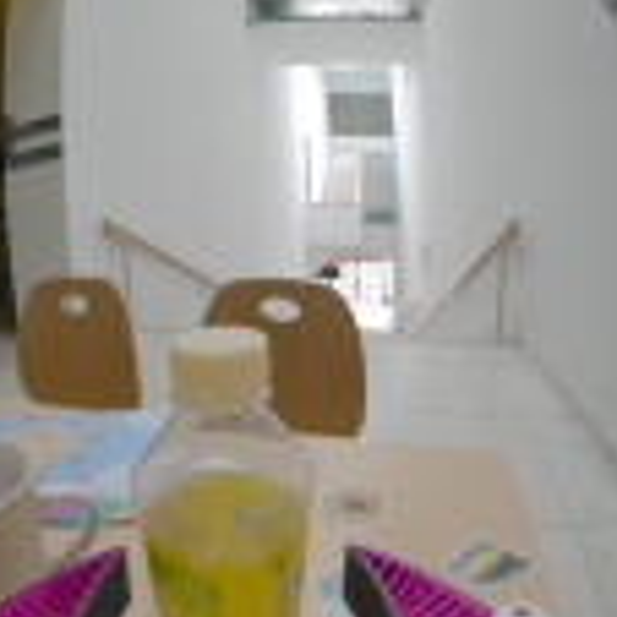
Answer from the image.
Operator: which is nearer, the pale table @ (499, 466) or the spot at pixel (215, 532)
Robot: The spot at pixel (215, 532).
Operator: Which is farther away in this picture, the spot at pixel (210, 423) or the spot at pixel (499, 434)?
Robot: The spot at pixel (499, 434).
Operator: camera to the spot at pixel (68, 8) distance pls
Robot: 266 centimeters.
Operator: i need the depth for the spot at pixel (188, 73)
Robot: 463 centimeters.
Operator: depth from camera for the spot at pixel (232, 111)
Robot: 583 centimeters.
